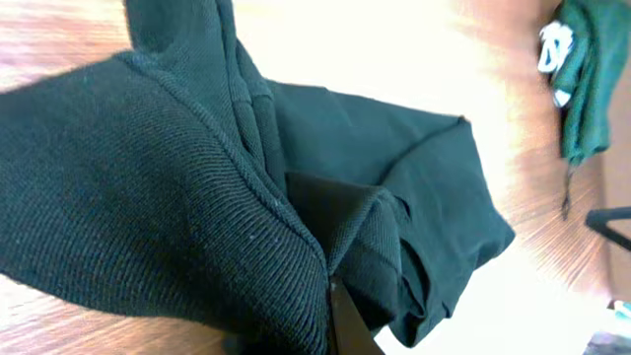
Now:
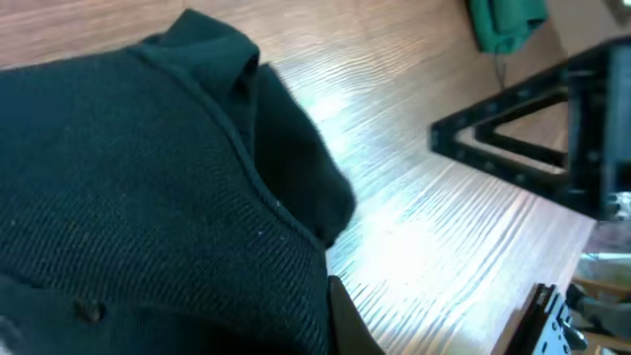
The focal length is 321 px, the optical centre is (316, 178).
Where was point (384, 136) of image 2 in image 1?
[500, 196]
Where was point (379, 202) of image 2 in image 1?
hidden
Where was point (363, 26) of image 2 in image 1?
[507, 110]
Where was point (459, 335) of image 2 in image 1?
out of view
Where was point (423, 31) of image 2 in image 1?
[535, 127]
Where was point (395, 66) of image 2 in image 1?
[516, 147]
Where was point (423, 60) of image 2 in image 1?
[530, 149]
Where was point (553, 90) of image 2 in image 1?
moved
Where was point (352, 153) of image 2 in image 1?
hidden
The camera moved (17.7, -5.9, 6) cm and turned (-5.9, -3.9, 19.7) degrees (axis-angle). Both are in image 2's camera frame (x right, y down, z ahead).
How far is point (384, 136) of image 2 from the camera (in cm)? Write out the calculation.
Same point in image 1: (500, 196)
Lens distortion: small
With the camera's turn undone = (500, 196) rotated by (5.9, 3.9, -19.7) degrees = (521, 93)
Shift in x = 521 - 384 = 137 px
Pixels from centre = 521 - 316 = 205 px
Depth = (focal length * move right - pixels from centre * move ahead) / shift = (321 * 17.7 - 205 * 6) / 137 = (5681.7 - 1230) / 137 = 4451.7 / 137 = 32.5 cm
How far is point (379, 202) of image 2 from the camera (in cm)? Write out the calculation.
Same point in image 1: hidden, so can't triangulate
Depth ≈ 30.4 cm
